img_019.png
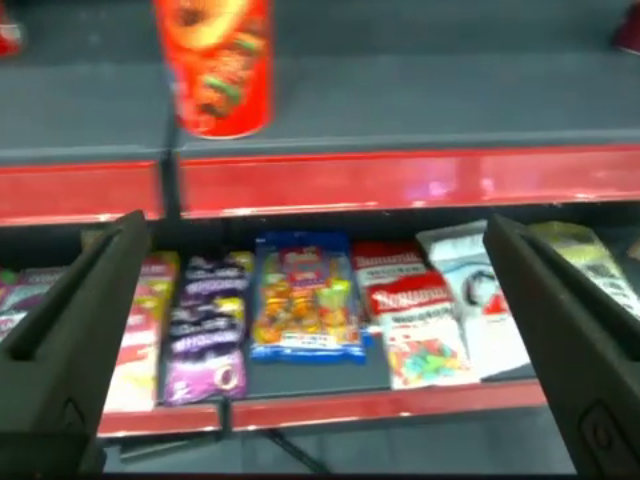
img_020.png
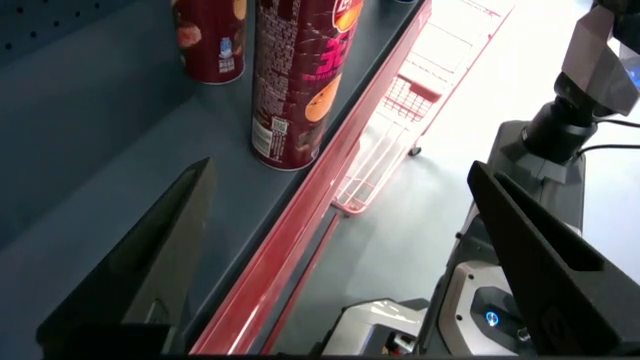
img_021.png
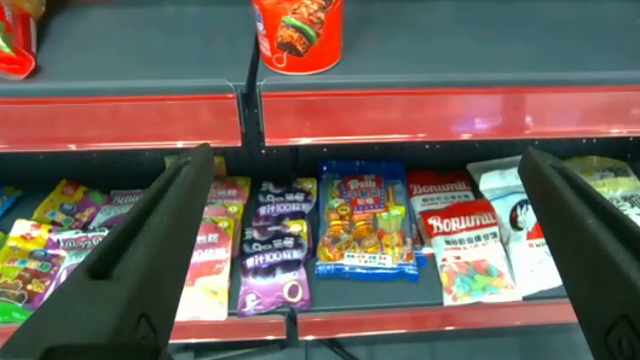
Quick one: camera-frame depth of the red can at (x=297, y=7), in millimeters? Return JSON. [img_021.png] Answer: {"answer_mm": 258}
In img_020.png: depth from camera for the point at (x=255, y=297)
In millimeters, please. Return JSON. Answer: {"answer_mm": 244}
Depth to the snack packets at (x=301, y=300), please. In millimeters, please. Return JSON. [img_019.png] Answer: {"answer_mm": 647}
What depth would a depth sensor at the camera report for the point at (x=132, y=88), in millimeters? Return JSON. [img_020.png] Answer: {"answer_mm": 317}
